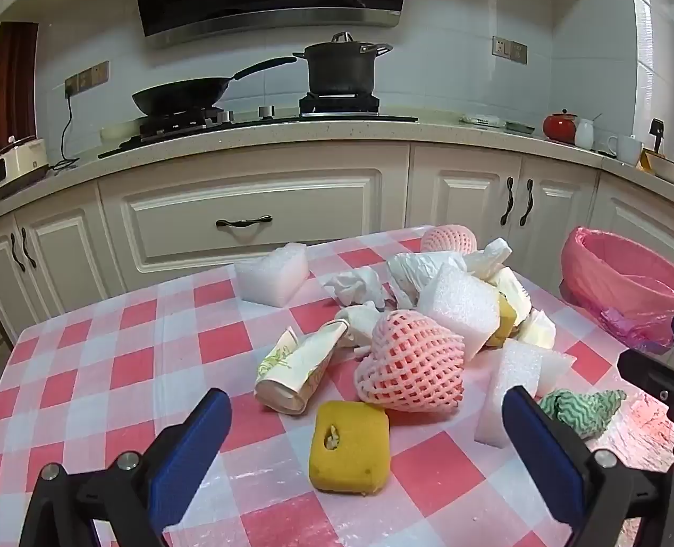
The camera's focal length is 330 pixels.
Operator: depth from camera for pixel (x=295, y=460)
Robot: Maybe 0.217 m.
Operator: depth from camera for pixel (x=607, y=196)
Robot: Maybe 0.683 m.
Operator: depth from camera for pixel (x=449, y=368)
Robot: Maybe 0.237 m.
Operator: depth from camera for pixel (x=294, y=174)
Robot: Maybe 0.679 m.
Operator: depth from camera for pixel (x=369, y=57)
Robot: Maybe 0.765 m.
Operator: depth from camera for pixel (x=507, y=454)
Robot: Maybe 0.204 m.
